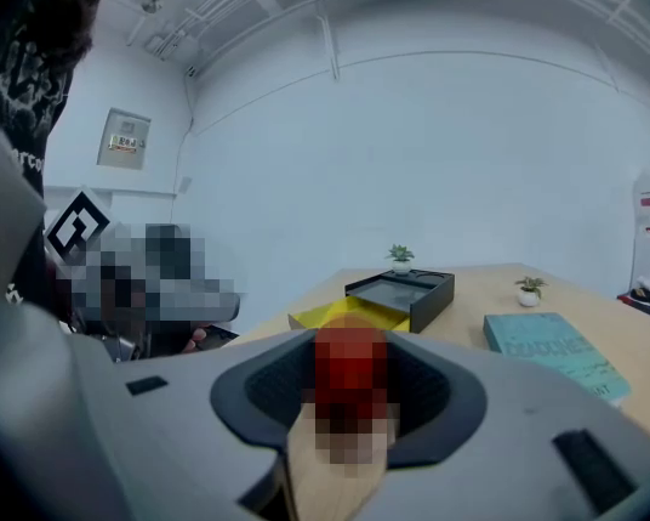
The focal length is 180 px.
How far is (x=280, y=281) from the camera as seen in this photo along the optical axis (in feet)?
4.38

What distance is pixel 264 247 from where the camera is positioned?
1.34 metres

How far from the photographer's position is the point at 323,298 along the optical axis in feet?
2.10

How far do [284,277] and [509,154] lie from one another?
1640 mm

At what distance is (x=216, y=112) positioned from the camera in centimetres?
141.9

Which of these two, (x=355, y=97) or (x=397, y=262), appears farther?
(x=355, y=97)

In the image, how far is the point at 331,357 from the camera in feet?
0.30

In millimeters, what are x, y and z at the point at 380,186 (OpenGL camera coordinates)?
(309, 418, -947)

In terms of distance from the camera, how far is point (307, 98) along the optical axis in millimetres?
1028

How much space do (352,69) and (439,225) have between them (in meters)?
1.22

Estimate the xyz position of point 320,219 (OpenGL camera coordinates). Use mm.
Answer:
(-29, 258, -1126)

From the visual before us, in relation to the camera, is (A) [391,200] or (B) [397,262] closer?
(B) [397,262]

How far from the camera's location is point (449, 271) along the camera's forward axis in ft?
2.54

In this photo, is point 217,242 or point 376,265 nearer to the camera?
point 376,265

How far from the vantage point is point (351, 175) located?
1.00 metres

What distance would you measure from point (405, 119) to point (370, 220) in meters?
0.65

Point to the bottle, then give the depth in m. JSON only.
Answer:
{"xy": [351, 371], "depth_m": 0.088}

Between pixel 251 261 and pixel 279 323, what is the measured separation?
1.07m
